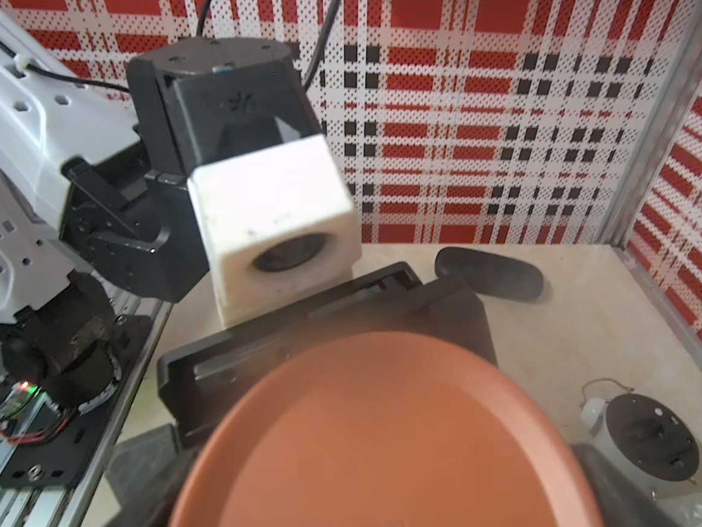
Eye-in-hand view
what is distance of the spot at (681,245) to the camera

Around 23.4 in.

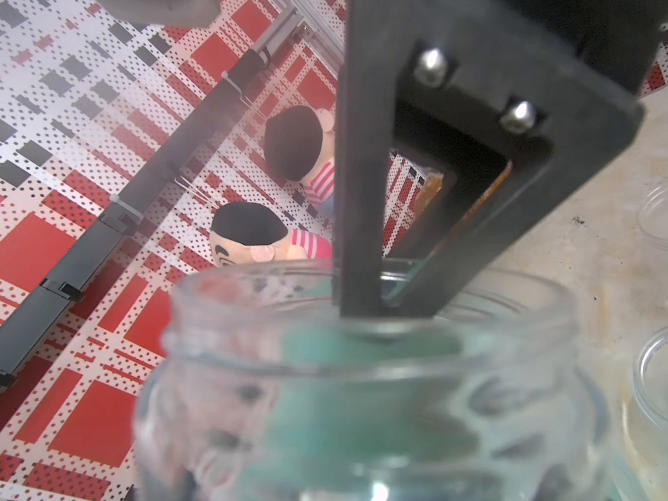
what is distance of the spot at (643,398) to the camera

Around 8.4 in.

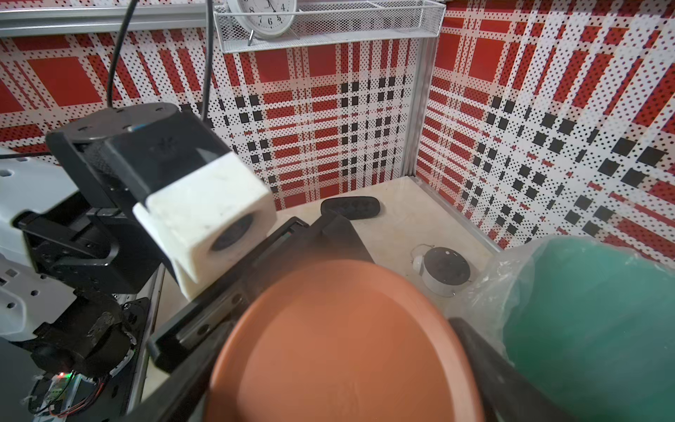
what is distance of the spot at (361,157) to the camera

Around 29.8 in.

